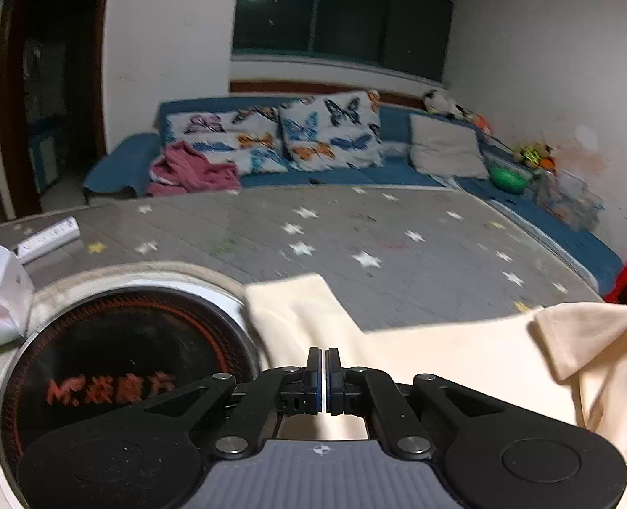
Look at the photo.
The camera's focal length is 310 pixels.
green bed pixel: Not in view.
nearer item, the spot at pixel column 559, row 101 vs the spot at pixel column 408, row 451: The spot at pixel column 408, row 451.
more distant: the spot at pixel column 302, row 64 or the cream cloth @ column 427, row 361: The spot at pixel column 302, row 64.
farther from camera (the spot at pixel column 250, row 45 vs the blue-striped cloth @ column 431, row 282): Blue-striped cloth not found.
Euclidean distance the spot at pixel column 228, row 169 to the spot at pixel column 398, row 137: 3.9 feet.
